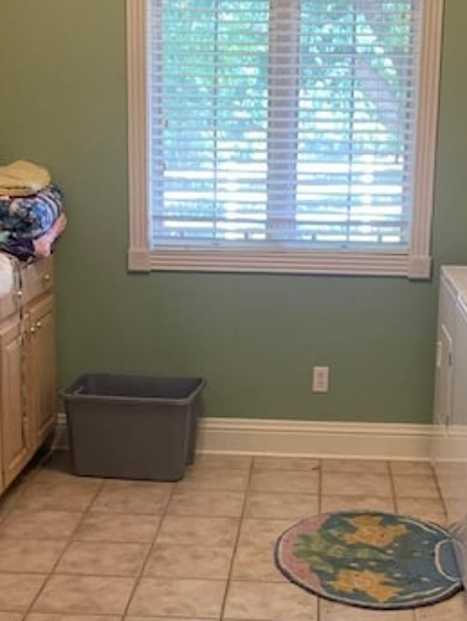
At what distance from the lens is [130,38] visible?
4.68 meters

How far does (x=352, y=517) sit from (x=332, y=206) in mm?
1378

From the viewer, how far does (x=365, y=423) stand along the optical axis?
16.1 ft

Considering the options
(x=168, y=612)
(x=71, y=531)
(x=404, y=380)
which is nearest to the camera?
(x=168, y=612)

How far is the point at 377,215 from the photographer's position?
15.6ft

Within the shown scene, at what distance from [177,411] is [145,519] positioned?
0.52 metres

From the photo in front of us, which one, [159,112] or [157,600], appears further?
[159,112]

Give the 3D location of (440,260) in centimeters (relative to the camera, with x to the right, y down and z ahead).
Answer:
(90, -22, 472)

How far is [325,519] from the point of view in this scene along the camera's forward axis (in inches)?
166

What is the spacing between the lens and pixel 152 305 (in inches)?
192

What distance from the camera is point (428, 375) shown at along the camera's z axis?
15.9ft

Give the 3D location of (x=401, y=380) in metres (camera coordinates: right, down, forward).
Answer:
(0.75, 0.32, 4.85)

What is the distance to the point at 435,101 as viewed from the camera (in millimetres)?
4617

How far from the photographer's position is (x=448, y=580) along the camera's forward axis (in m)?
3.66

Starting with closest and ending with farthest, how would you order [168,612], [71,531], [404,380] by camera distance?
1. [168,612]
2. [71,531]
3. [404,380]

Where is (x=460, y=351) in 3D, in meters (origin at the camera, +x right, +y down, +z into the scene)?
(0.82, 0.15, 3.95)

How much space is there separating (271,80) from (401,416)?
5.21 ft

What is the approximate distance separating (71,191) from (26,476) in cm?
125

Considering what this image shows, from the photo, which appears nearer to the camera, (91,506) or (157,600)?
(157,600)

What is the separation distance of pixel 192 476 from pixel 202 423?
1.09 feet

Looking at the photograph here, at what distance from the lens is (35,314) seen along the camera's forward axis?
14.9 ft

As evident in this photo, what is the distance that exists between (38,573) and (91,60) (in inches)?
87.2

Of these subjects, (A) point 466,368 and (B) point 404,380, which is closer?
(A) point 466,368
